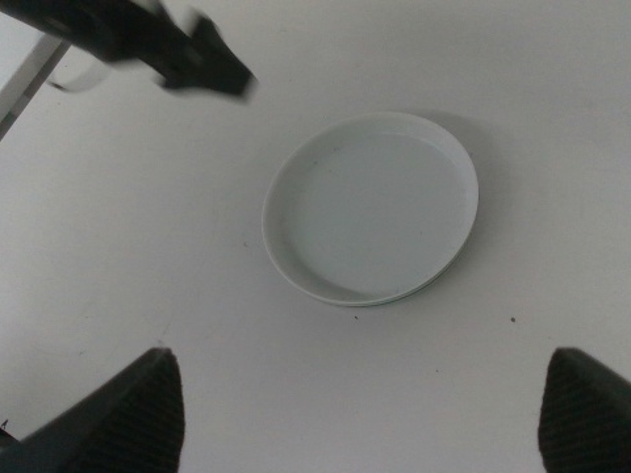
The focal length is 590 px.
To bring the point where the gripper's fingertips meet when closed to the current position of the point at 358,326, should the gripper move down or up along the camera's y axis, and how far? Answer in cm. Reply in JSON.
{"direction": "down", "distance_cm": 4.2}

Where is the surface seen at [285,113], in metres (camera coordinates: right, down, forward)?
(-0.030, -0.127, 0.615)

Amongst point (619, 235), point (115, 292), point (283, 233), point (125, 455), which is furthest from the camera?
point (115, 292)

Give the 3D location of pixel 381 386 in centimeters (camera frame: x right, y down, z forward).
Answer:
(5.1, 11.6, 45.9)

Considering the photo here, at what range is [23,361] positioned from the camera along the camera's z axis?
1.888 ft

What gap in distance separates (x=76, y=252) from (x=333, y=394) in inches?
12.44

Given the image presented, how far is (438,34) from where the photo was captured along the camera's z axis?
1.973 feet

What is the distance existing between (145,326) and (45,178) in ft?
0.809

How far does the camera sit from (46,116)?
73.1cm

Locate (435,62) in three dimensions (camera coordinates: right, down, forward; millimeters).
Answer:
(119, -172, 586)

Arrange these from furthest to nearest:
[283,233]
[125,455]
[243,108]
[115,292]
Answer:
1. [243,108]
2. [115,292]
3. [283,233]
4. [125,455]

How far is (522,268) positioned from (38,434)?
1.415 feet

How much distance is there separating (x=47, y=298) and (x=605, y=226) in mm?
516

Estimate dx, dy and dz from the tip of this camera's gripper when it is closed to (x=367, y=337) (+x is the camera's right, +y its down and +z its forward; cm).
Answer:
(3.2, 5.0, 36.2)

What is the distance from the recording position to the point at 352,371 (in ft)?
1.546

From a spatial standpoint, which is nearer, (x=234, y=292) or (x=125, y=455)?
(x=125, y=455)

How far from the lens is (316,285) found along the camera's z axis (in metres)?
0.500

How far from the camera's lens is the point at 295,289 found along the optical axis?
0.520 meters

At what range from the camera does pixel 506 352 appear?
44.1 centimetres

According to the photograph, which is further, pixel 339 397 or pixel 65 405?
pixel 65 405

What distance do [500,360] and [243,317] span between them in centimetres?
21.8

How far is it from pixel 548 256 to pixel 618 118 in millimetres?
141

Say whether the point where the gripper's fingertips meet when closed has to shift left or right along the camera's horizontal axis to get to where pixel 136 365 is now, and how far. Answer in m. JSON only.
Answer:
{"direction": "left", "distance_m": 0.041}

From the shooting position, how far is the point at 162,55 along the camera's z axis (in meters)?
0.385

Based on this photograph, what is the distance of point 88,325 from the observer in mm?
571

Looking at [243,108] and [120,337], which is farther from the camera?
[243,108]

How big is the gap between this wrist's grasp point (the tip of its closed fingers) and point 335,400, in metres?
0.360
